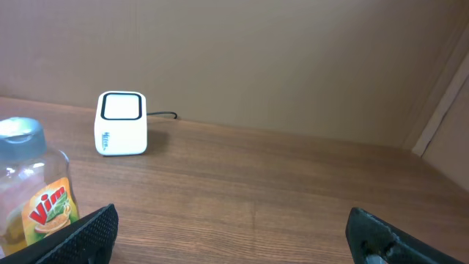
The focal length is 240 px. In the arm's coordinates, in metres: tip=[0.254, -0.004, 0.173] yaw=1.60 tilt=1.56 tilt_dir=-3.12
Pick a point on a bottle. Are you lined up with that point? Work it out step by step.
Bottle: pixel (38, 202)
Going straight down, the gripper lands: below the picture
Gap right in the picture ≈ -0.152 m
Gap up in the picture ≈ 0.082 m
Picture right, in the arm's axes = (cos(yaw), sin(yaw)) = (cos(1.60), sin(1.60)) = (-0.029, 1.000)
Picture up, in the arm's axes = (-sin(yaw), cos(yaw)) = (-1.000, -0.029)
Move = gap right × picture right + gap up × picture up = -0.152 × (-0.029, 1.000) + 0.082 × (-1.000, -0.029) = (-0.078, -0.154) m
New position = tip + move = (0.254, -0.004) + (-0.078, -0.154) = (0.176, -0.158) m
Length of the move = √((-0.078)² + (-0.154)²) = 0.173 m
Lined up (within 0.02 m)? 0.173 ≥ 0.02, so no
